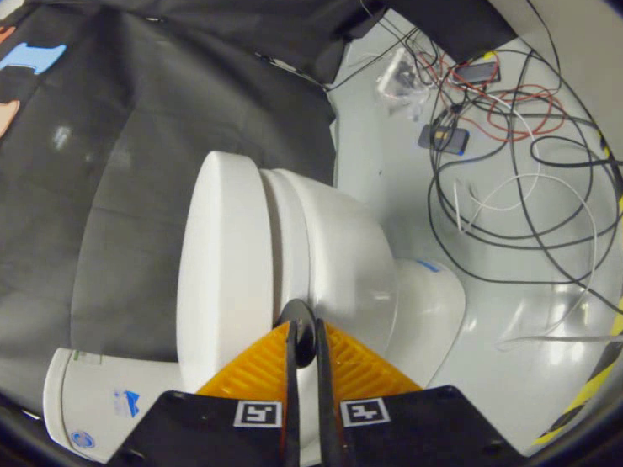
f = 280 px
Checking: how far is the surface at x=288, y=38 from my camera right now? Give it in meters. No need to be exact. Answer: Close to 0.69 meters.
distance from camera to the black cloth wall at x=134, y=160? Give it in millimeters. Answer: About 580 millimeters.
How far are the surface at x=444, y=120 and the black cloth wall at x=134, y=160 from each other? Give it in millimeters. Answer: Straight line: 735 millimeters.
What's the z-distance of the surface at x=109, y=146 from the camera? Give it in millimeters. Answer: The surface at x=109, y=146 sits about 539 millimeters away.
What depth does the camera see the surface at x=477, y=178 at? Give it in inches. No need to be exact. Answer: 16 inches or so.
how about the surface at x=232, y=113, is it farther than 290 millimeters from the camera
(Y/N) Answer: Y.
